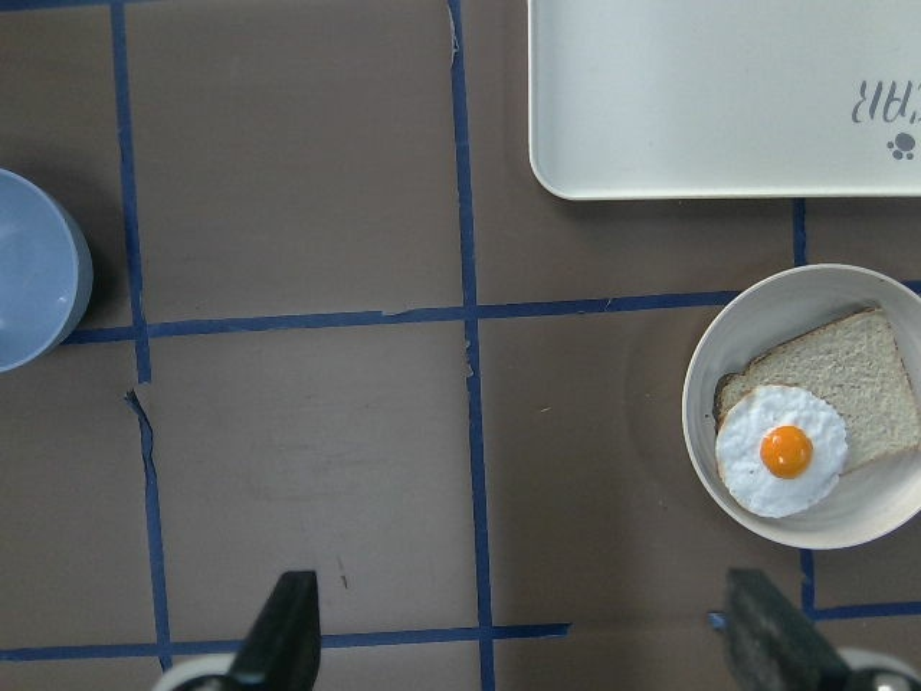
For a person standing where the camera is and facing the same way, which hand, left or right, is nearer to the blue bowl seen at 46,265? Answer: left
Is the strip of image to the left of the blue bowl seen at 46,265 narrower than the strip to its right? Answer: yes
